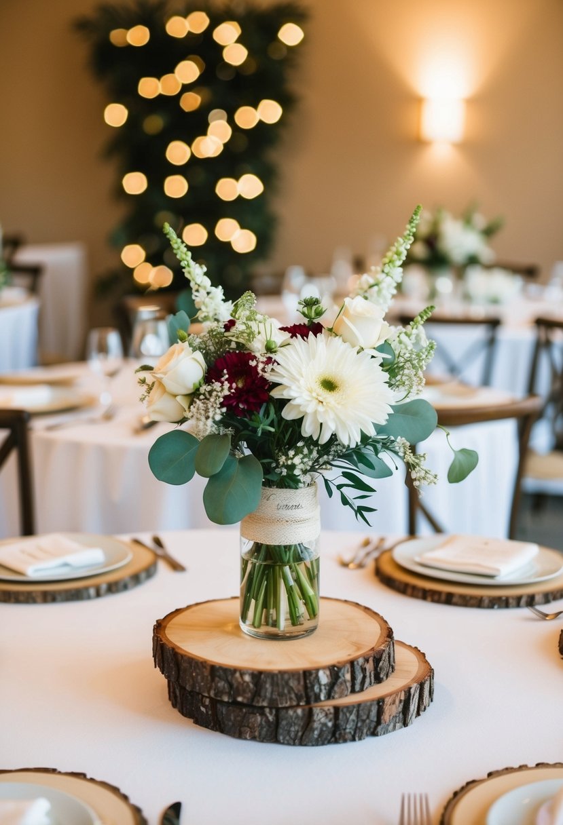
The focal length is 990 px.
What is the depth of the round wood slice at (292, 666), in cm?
114.0
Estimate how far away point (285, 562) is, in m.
1.20
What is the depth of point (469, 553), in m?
1.63
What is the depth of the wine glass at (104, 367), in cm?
271.7
